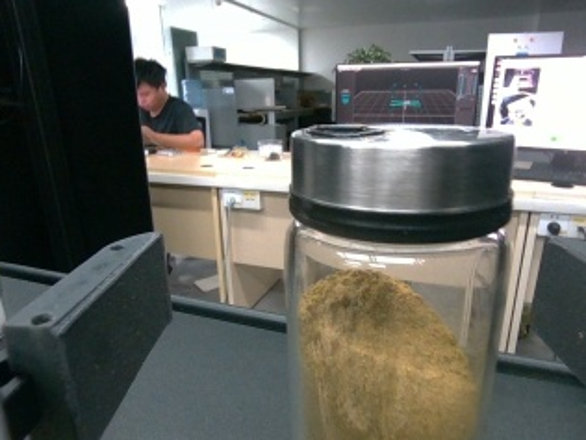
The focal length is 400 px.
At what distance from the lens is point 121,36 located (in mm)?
1163

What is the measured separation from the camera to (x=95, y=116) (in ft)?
4.099

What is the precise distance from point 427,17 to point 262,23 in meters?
1.933

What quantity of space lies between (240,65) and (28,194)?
3.736 meters

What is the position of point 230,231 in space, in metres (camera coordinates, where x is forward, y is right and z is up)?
(1.788, -0.270, -0.049)

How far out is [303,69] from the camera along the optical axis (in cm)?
501.3

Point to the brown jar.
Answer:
[401,312]

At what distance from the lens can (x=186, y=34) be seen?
4.605 m

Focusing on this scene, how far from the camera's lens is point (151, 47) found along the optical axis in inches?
167.71

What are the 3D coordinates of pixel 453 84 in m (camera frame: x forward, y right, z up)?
(1.786, 0.725, 0.611)

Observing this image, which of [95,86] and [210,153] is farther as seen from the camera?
[210,153]

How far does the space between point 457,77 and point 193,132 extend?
1.336 metres

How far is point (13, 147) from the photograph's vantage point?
125.1 centimetres

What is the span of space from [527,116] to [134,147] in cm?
154.9

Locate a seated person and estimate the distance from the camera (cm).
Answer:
(164, 104), 222.0 cm

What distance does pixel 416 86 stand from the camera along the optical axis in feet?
5.955

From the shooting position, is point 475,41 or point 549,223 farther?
point 475,41

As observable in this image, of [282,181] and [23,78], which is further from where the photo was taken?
[282,181]

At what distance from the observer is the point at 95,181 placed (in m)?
1.313
